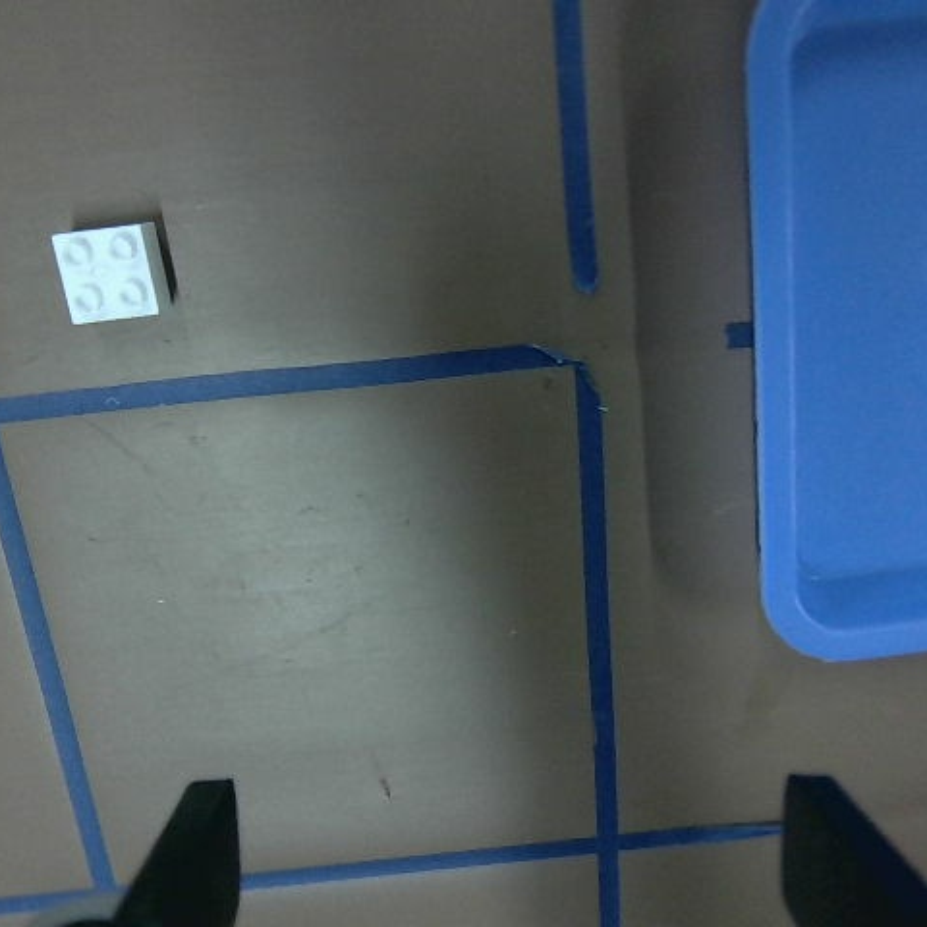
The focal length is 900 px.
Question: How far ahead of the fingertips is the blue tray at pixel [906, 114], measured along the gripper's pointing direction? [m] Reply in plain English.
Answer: 0.192 metres forward.

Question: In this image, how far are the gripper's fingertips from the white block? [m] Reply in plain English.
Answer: Approximately 0.244 metres.

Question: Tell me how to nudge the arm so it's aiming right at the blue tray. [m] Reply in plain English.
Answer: About 0.157 metres to the right and 0.167 metres up.

